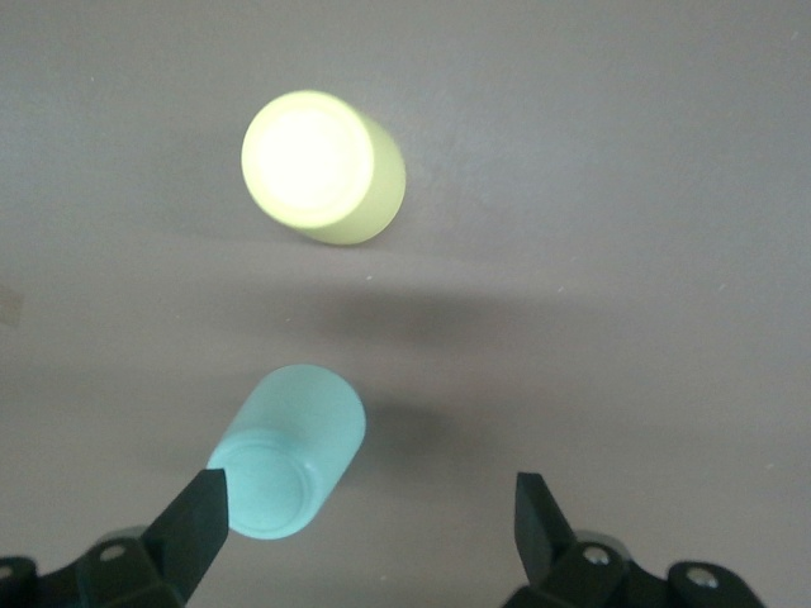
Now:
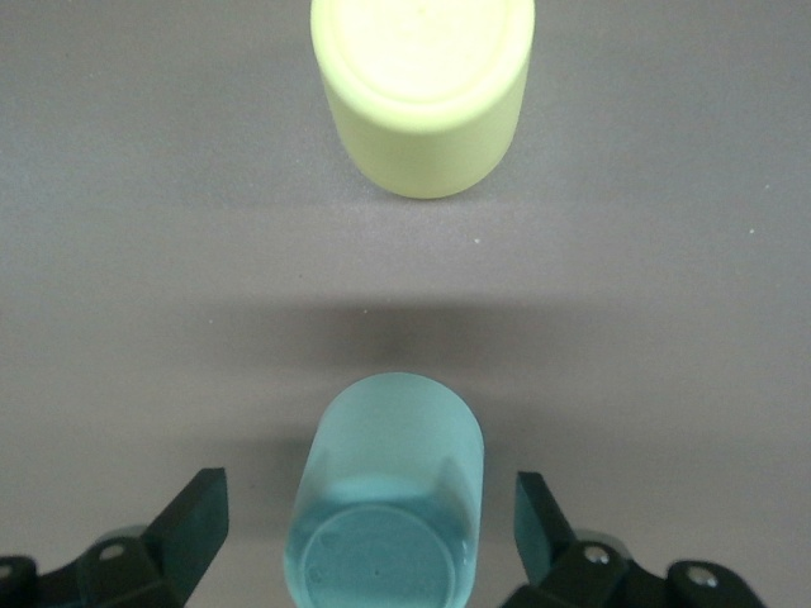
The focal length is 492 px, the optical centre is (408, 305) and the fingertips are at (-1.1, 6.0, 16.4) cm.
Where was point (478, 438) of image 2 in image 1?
[360, 416]
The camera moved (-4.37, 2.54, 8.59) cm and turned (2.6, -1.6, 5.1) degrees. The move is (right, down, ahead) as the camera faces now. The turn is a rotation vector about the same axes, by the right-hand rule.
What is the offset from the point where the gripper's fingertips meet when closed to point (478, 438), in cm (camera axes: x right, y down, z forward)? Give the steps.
Same point in image 1: (360, 416)
Lens distortion: small
Corrected for the turn = (360, 416) rotated by (-2.6, 1.6, -5.1) degrees = (384, 443)
Shift in x = 384 - 478 = -94 px
Pixels from centre = 384 - 408 = -24 px
Depth = (focal length * move right - pixels from centre * move ahead) / shift = (492 * (-4.37) - (-24) * 8.59) / (-94) = (-2150.04 - (-206.16)) / (-94) = -1943.88 / (-94) = 20.7 cm
Right of the camera = (x - centre x) * depth / focal length = (478 - 408) * 20.7 / 492 = 2.9 cm
Down from the camera = (y - centre y) * depth / focal length = (438 - 305) * 20.7 / 492 = 5.6 cm
Offset = (right, down, depth) - fingertips = (2.9, 5.6, 20.7) - (-1.1, 6.0, 16.4) = (4.0, -0.4, 4.3) cm
Between the fingers? no
